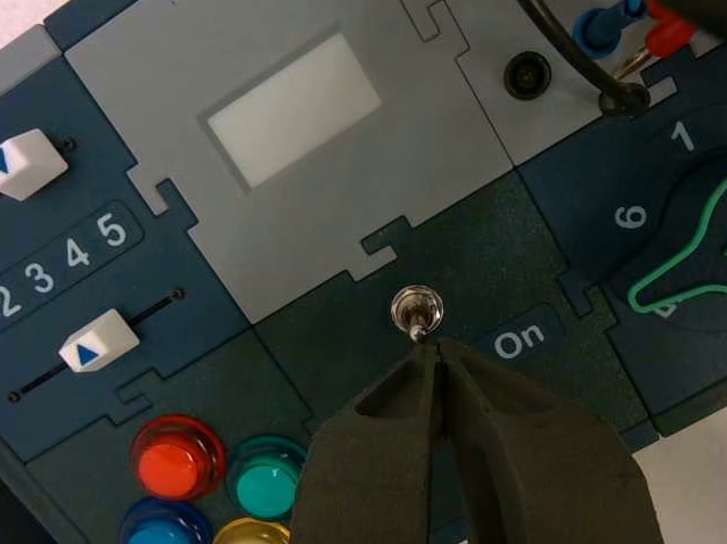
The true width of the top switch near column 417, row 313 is 2 cm.
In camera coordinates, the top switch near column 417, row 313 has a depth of 16 cm.
